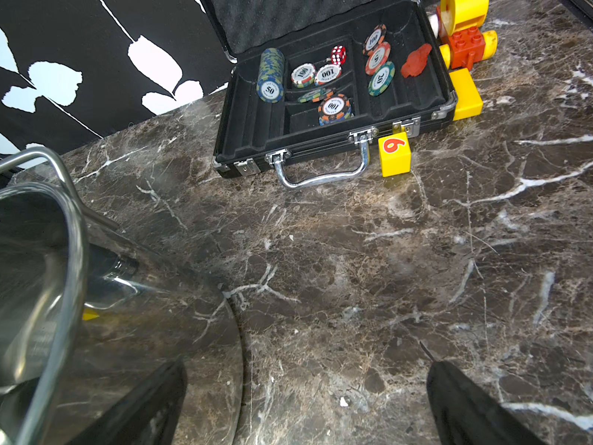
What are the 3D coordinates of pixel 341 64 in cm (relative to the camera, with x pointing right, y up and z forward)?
(6.4, 20.6, 35.5)

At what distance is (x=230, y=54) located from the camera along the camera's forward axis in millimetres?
404

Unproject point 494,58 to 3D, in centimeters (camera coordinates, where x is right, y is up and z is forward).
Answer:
(22.8, 17.6, 28.5)

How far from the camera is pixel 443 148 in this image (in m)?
0.259

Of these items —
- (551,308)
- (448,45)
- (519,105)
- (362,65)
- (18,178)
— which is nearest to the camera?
(551,308)

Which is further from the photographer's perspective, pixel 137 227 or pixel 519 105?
pixel 137 227

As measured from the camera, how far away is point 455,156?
25.2cm

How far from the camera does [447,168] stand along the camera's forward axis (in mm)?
249

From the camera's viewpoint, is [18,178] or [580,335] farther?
[18,178]

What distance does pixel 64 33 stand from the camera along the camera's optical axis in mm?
427

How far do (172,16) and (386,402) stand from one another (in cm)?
55.7

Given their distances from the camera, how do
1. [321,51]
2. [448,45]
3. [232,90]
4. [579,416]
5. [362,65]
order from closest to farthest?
[579,416] → [448,45] → [362,65] → [321,51] → [232,90]

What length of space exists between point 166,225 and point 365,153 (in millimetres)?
280

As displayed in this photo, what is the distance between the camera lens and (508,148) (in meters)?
0.241

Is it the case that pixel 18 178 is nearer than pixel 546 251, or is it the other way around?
pixel 546 251

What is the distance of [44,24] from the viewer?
0.417 meters

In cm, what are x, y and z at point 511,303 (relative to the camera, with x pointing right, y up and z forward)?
(16.9, -5.9, 18.9)

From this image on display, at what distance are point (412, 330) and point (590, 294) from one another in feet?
0.417

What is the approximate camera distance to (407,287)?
0.219 m

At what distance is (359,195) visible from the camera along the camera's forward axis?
0.272 metres

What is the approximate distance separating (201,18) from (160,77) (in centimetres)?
13.9

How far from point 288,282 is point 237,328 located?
0.066 m

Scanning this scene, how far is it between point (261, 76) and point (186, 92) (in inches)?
9.46
